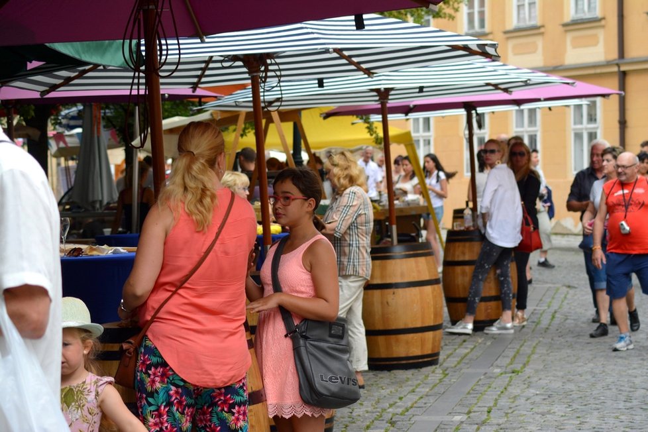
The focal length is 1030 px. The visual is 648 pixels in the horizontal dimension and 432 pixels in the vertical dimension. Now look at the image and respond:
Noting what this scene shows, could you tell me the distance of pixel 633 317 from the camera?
10.4 meters

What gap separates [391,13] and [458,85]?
8.67 m

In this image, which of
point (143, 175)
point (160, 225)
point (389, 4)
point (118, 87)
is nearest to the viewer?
point (160, 225)

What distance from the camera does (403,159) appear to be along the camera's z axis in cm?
1944

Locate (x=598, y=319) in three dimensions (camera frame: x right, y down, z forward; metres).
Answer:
(2.95, 1.11, 11.02)

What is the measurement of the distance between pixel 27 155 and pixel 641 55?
87.3ft

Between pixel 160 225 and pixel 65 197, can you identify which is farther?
pixel 65 197

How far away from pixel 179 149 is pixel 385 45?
7.18 feet

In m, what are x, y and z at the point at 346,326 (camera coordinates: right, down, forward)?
(0.10, 0.51, 4.70)

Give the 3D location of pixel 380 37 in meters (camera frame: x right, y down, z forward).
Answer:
(0.34, -1.07, 6.13)

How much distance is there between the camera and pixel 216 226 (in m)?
3.92

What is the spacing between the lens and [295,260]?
15.5 ft

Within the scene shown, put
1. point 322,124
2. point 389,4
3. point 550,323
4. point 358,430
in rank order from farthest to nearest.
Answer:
point 322,124
point 550,323
point 358,430
point 389,4

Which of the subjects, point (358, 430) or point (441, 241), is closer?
point (358, 430)

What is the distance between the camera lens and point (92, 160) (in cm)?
1631

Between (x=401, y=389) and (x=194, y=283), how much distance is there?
4.22 m

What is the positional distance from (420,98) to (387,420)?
5347 mm

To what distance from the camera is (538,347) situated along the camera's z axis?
9.65 m

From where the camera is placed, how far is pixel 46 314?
234 centimetres

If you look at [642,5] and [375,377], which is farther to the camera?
[642,5]

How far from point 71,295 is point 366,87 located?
3820 millimetres

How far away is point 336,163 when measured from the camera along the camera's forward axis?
784 centimetres

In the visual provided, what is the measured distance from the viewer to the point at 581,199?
11.3m
